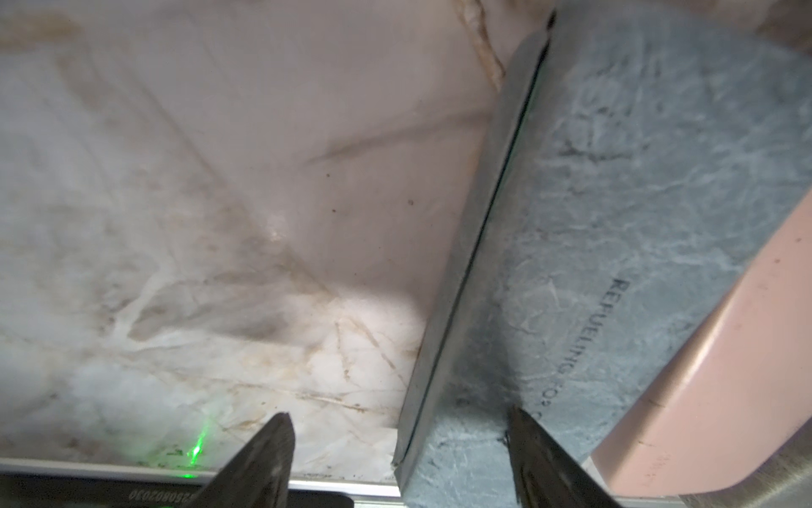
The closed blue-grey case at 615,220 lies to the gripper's right.
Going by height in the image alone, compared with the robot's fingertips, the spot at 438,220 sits higher.
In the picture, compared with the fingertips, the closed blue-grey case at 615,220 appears higher.
